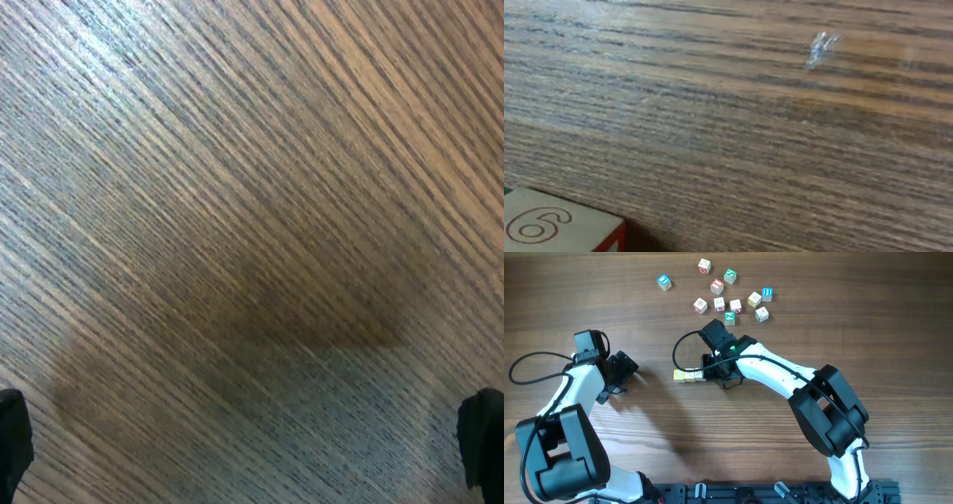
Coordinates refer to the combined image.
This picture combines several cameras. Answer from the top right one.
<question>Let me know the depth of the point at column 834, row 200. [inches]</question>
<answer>The camera is 3.7 inches from the point at column 834, row 200.</answer>
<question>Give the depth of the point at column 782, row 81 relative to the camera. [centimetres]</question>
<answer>Close to 9.1 centimetres.</answer>
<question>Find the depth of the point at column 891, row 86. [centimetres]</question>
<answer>Its depth is about 8.8 centimetres.</answer>
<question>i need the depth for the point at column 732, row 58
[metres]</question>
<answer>0.092 metres.</answer>
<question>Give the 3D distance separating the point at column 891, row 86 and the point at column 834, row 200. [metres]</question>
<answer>approx 0.025 metres</answer>
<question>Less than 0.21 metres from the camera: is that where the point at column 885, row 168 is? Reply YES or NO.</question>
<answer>YES</answer>
